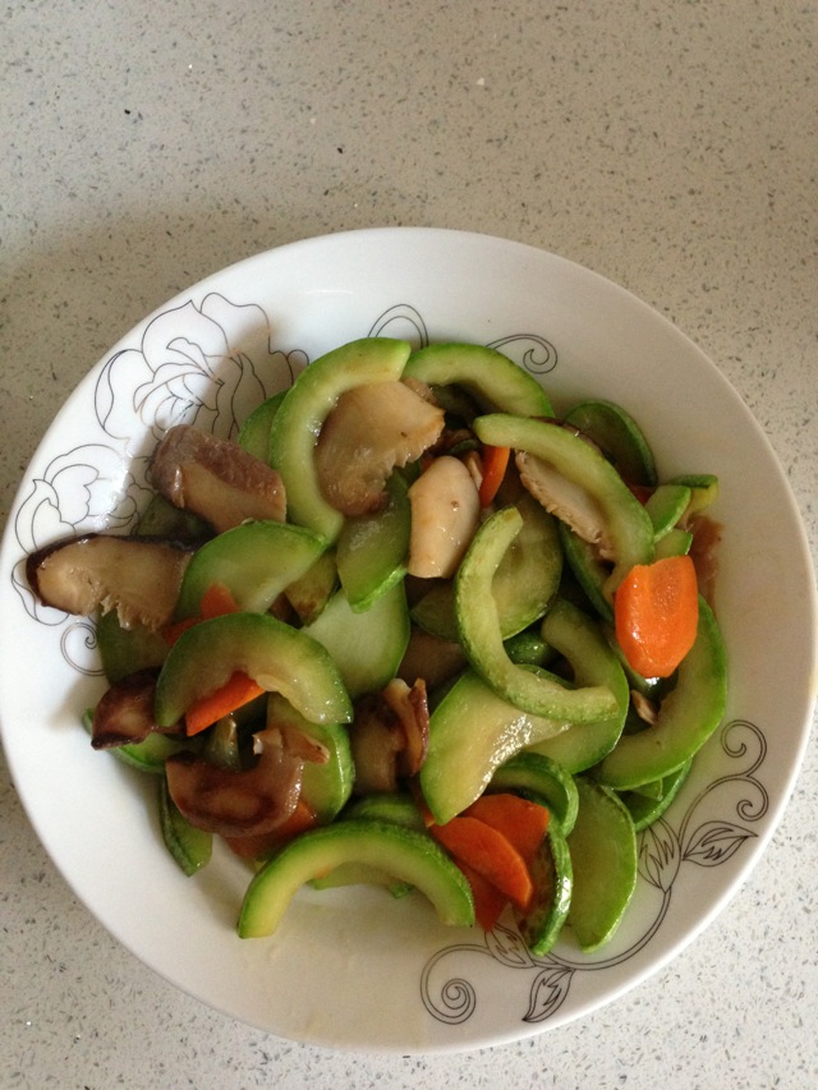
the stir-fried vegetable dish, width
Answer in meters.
0.192
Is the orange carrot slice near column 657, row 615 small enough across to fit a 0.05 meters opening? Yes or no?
Yes.
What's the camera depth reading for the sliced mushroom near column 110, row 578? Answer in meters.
0.324
